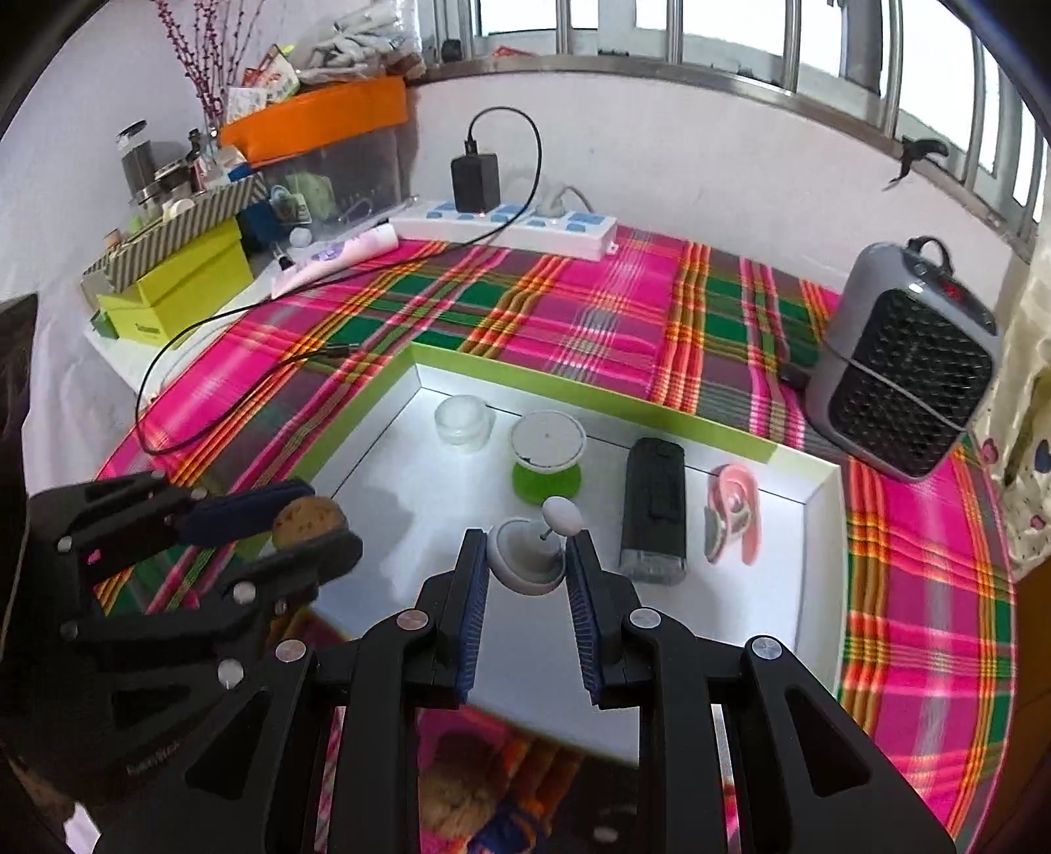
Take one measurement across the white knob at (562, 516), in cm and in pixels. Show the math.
Real size ≈ 1.3 cm
Opposite edges: (546, 500), (578, 532)
Apparent size = √((578 − 546)² + (532 − 500)²) = 45 px
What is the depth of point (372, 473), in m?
0.201
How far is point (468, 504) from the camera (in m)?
0.189
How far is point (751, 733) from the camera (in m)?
0.050
